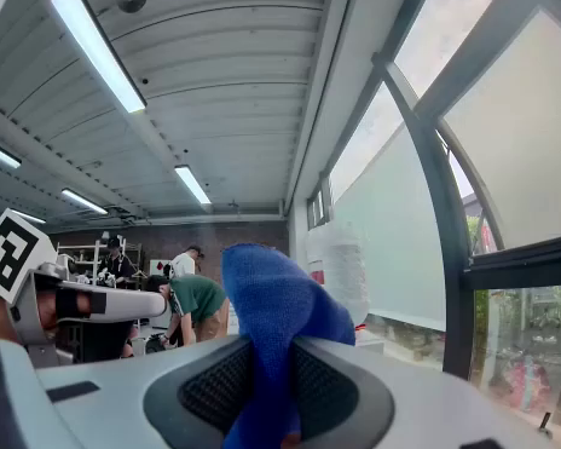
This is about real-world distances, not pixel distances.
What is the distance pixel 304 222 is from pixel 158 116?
9.109 feet

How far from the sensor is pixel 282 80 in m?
1.57

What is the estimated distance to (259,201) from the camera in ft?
13.81

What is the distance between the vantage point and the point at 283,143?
8.068 ft

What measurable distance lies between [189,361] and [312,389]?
6.1cm

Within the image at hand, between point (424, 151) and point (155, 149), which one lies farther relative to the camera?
point (155, 149)

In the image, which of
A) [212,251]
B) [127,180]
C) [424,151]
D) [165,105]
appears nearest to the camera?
[424,151]

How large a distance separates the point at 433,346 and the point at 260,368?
1630 millimetres

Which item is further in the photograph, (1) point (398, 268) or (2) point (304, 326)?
(1) point (398, 268)

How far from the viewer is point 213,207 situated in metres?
4.25

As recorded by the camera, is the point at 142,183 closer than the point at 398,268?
No

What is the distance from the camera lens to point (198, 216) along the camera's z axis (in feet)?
13.70

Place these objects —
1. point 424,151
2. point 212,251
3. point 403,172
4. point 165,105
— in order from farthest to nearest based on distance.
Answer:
point 212,251
point 165,105
point 403,172
point 424,151

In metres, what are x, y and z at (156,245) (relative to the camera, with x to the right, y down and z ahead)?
(-3.079, 0.447, 4.016)

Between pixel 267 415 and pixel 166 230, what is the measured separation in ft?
16.27

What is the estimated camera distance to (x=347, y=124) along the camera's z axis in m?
1.76

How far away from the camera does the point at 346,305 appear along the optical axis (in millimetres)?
613

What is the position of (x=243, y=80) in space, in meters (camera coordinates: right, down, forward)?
(-0.342, -1.383, 1.529)

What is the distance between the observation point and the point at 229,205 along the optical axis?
4058mm

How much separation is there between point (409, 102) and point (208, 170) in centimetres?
282.1

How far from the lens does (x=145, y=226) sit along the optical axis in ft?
13.51

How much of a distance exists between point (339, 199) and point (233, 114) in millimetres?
1582

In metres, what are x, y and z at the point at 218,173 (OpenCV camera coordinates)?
(-1.060, -0.886, 3.042)
